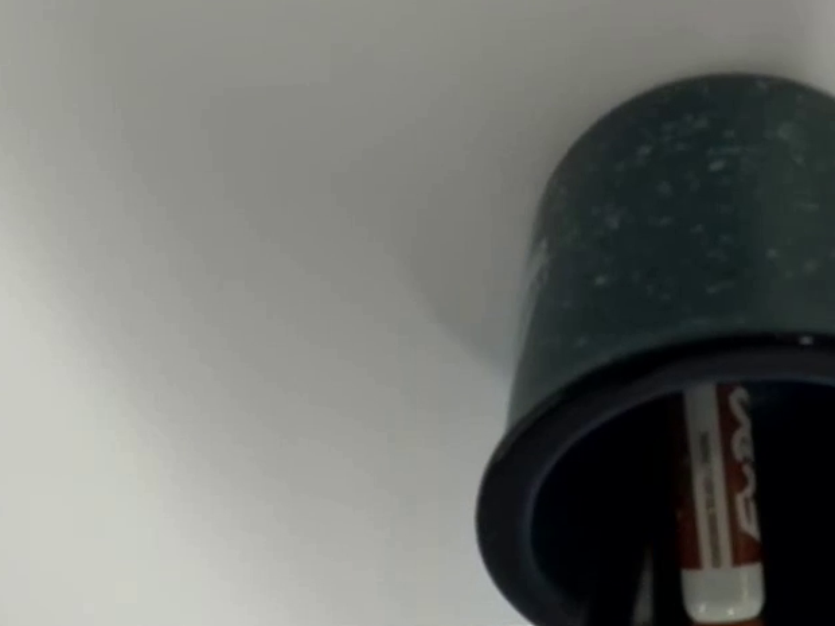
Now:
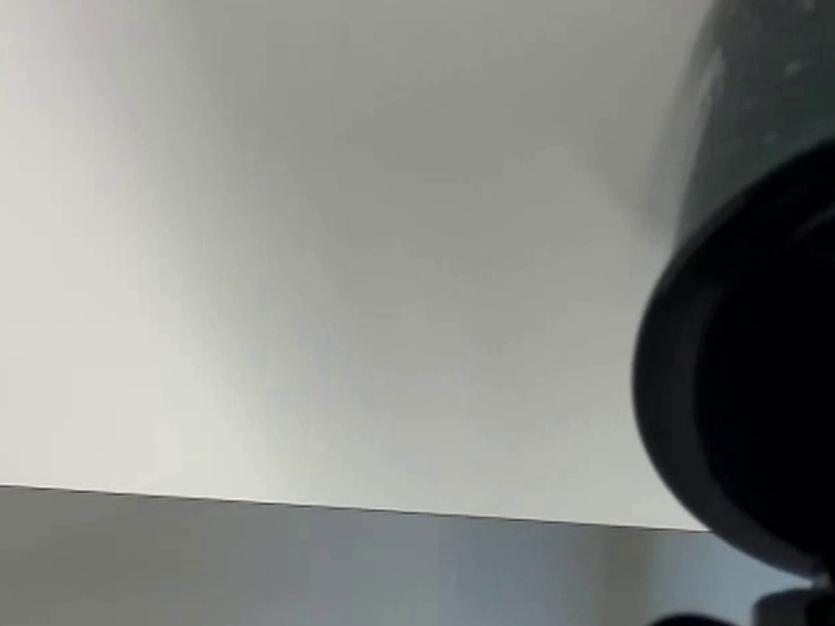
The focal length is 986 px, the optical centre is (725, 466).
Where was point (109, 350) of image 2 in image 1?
[64, 531]
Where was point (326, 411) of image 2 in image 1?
[263, 561]
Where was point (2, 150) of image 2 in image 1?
out of view
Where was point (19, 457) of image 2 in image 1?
out of view
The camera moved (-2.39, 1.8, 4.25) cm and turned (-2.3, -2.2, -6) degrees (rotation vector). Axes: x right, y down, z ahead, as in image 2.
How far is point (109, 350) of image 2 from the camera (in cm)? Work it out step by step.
Match in image 1: (64, 531)
Lens distortion: small
Corrected for the turn = (64, 531) rotated by (2.3, 2.2, 6) degrees = (117, 425)
Shift in y = 425 - 350 = 75 px
Pixels from centre = 425 - 466 = -41 px
Depth = (focal length · move down - pixels from centre · move ahead) / shift = (986 · 1.8 - (-41) · 4.25) / 75 = (1774.8 - (-174.25)) / 75 = 1949.05 / 75 = 26.0 cm
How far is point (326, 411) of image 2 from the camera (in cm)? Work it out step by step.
Match in image 1: (263, 561)
Lens distortion: small
Corrected for the turn = (263, 561) rotated by (2.3, 2.2, 6) degrees = (304, 474)
Shift in y = 474 - 411 = 63 px
Pixels from centre = 474 - 466 = 8 px
Depth = (focal length · move down - pixels from centre · move ahead) / shift = (986 · 1.8 - 8 · 4.25) / 63 = (1774.8 - 34) / 63 = 1740.8 / 63 = 27.6 cm
